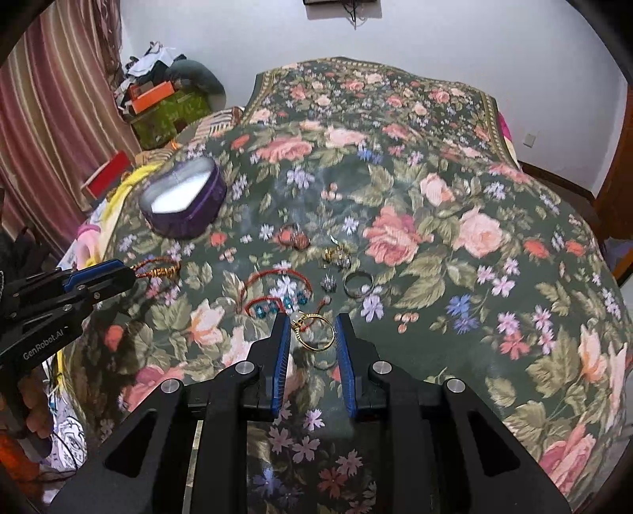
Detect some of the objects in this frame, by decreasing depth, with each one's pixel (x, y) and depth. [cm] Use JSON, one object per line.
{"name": "green box", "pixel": [155, 126], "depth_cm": 118.4}
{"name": "orange box", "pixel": [145, 101], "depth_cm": 98.3}
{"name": "yellow cloth", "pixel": [108, 210], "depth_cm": 40.8}
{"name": "purple heart-shaped box", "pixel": [197, 188], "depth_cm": 22.5}
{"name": "dark metal ring", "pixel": [357, 294], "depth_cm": 16.4}

